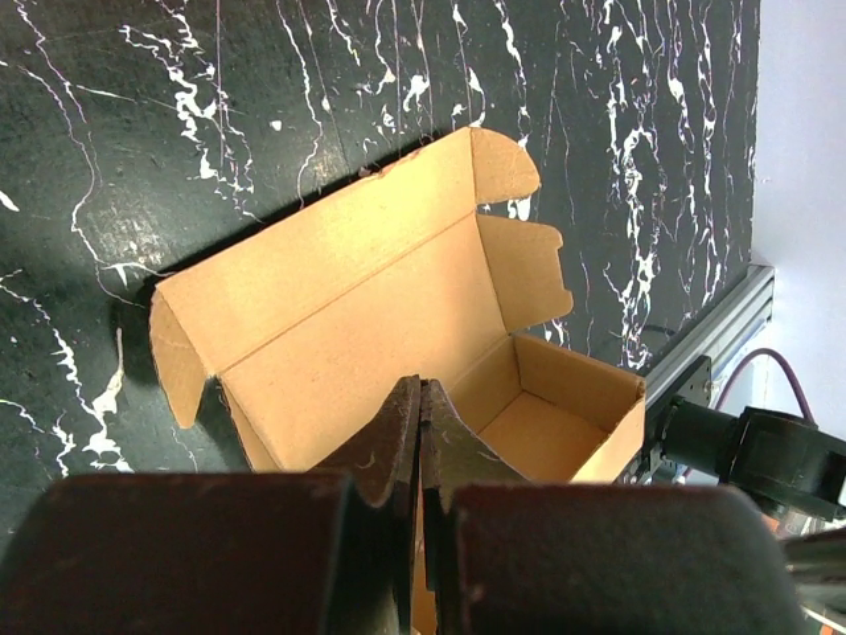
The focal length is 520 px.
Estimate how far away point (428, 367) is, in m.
0.308
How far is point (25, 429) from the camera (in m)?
0.185
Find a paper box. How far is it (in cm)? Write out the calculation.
Position in the image: (386, 283)
Opposite edges: (246, 449), (564, 290)
Apparent size = √((564 - 246)² + (449 - 290)²) = 356 px
True size ≈ 19.8 cm
Distance = focal length × true size / apparent size = 520 × 19.8 / 356 = 28.9 cm
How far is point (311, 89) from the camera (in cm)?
22.9
